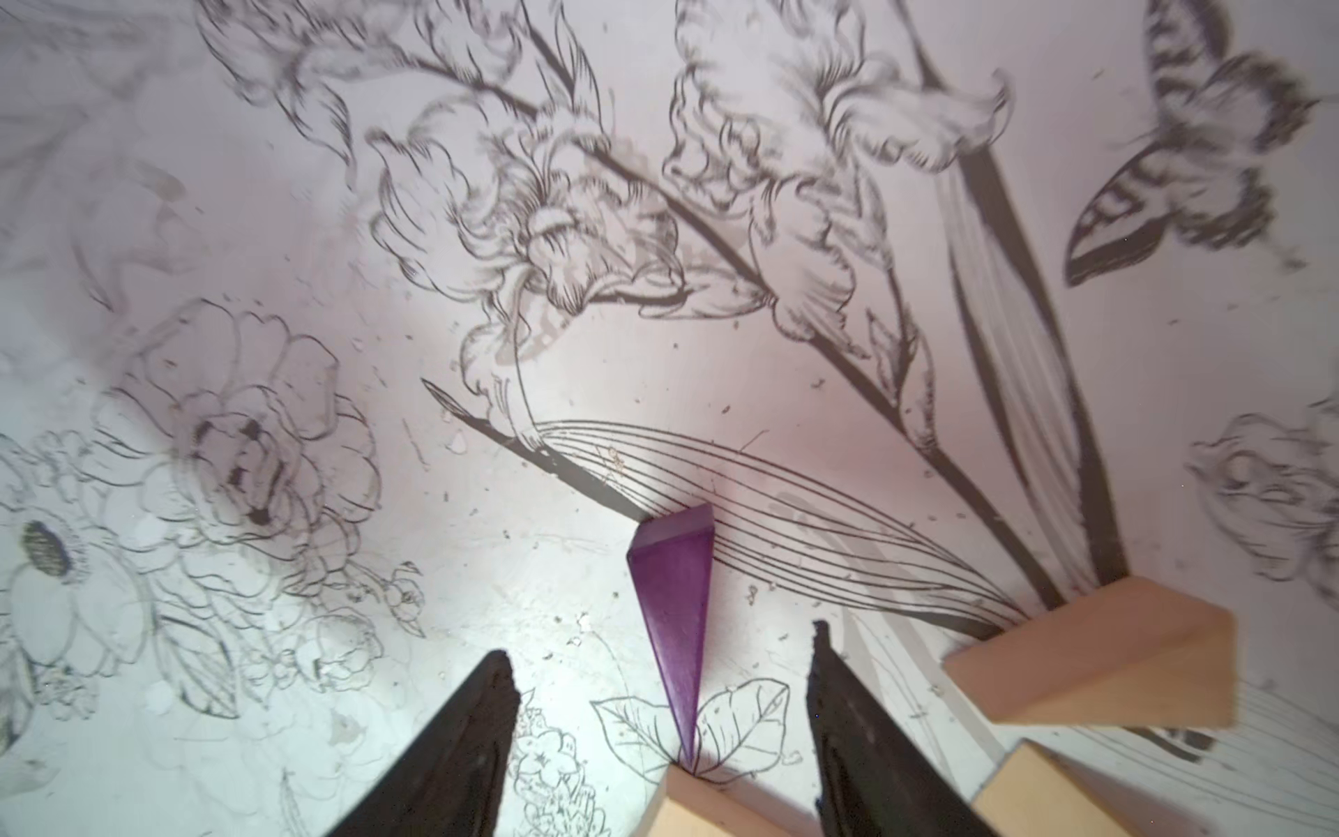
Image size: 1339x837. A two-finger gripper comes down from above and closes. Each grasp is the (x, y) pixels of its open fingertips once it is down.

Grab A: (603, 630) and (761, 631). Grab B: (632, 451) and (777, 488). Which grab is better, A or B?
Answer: A

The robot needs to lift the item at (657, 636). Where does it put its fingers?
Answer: [[610, 599], [739, 609]]

